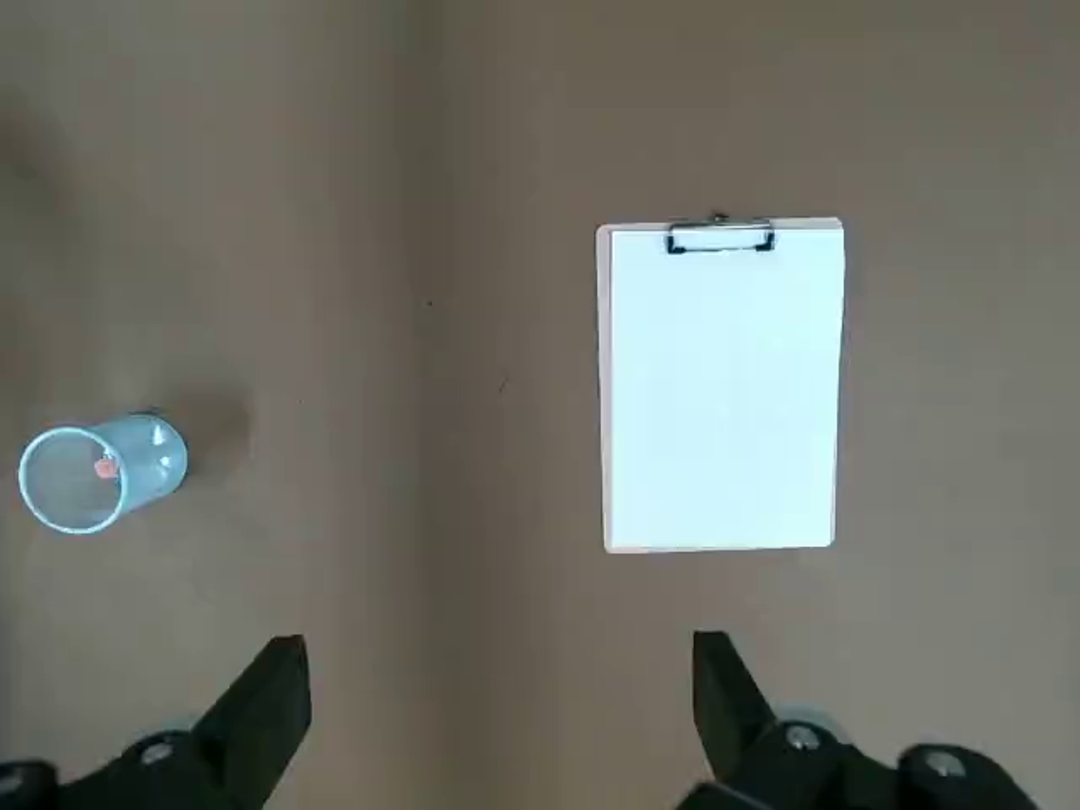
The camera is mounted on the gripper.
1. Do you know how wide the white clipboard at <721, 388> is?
22.3 cm
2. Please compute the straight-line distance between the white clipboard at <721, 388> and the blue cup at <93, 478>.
57.6 cm
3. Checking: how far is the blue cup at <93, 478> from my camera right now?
58.2 cm
